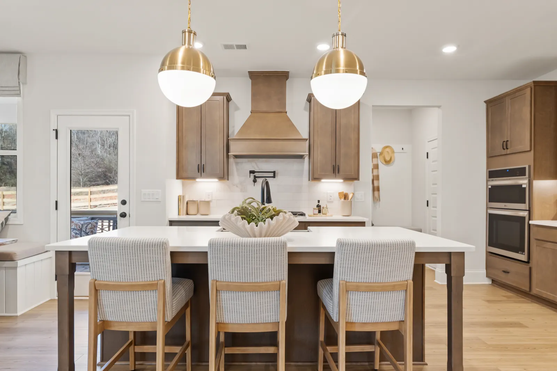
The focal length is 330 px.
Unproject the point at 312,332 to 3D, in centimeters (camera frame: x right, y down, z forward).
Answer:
(22, 98, 219)

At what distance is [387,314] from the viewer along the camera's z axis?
5.57 feet

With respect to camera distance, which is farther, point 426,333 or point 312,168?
point 312,168

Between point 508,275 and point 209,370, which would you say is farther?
point 508,275

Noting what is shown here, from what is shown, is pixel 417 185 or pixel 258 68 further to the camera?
pixel 417 185

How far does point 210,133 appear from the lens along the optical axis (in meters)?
4.07

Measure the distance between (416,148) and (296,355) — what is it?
4809 millimetres

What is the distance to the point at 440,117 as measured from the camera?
14.8 feet

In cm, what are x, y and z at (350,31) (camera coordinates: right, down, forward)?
(68, -145, 311)

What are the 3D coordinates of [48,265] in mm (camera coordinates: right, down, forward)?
(-2559, 884, 3654)

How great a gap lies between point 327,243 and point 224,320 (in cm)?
70

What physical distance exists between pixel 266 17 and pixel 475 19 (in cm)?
182

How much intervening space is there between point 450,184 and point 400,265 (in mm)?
3303

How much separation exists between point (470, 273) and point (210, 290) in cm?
402

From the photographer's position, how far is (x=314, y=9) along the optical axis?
108 inches

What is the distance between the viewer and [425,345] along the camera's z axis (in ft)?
8.45

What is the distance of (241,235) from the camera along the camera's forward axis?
1930mm

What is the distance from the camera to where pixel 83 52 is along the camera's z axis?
369 centimetres

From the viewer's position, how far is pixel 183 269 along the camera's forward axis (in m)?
2.17

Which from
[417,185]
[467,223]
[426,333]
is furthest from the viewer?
[417,185]

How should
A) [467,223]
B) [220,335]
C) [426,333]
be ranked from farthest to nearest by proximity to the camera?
[467,223]
[426,333]
[220,335]

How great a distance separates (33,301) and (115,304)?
8.14ft

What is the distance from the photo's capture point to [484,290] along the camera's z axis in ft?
13.4
